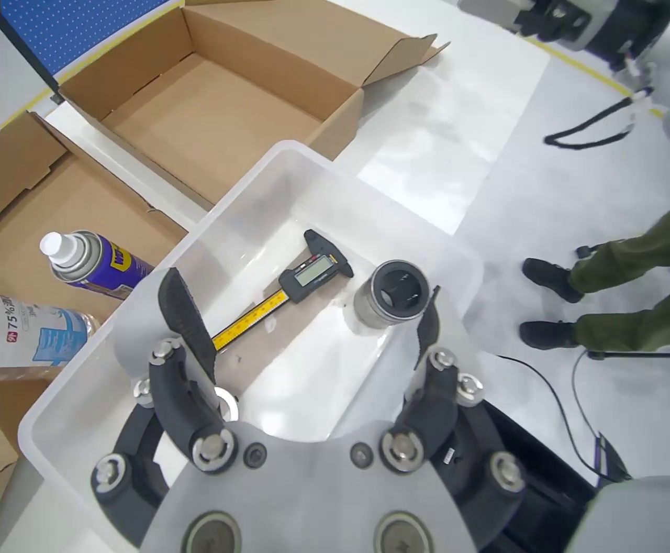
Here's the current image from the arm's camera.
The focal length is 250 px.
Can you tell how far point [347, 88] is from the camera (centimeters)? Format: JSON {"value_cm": 28.7}
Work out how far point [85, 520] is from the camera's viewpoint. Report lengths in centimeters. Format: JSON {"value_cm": 20.4}
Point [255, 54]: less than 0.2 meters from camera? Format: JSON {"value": false}
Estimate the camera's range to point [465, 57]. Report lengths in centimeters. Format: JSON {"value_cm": 40.8}
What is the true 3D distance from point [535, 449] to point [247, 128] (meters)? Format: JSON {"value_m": 0.906}
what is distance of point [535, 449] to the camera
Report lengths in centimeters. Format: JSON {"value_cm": 55.8}
